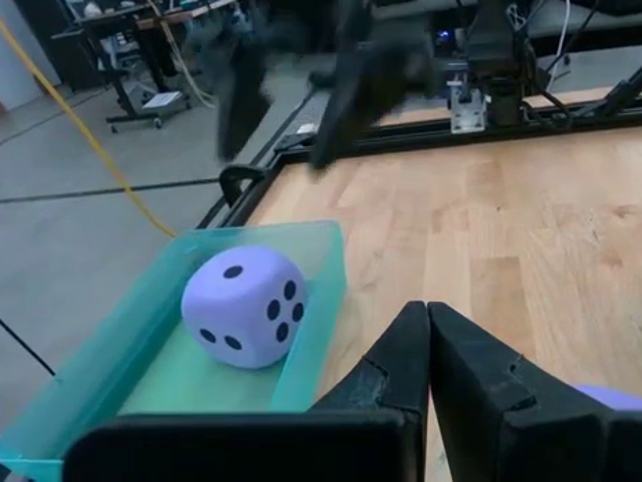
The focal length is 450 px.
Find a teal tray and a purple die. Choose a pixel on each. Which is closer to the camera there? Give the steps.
Teal tray: pixel (139, 371), depth ≈ 39.6 cm
Purple die: pixel (244, 302), depth ≈ 34.2 cm
Comparison: 34.2 < 39.6
Answer: purple die
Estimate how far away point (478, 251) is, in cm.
46.4
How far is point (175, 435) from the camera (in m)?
0.04
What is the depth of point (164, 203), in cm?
263.8
